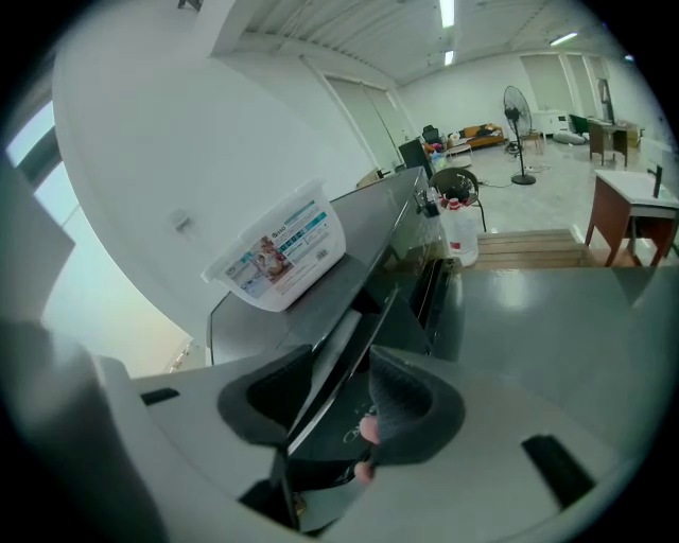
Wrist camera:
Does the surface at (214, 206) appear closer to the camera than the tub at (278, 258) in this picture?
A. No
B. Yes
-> A. No
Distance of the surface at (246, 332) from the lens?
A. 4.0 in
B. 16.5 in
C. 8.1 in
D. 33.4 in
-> C. 8.1 in
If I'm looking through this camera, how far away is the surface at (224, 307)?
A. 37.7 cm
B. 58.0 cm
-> A. 37.7 cm
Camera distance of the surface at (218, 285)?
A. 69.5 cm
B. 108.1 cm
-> A. 69.5 cm
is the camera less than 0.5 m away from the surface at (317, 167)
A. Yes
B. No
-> B. No
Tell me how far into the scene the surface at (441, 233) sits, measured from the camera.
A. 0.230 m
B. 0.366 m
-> B. 0.366 m
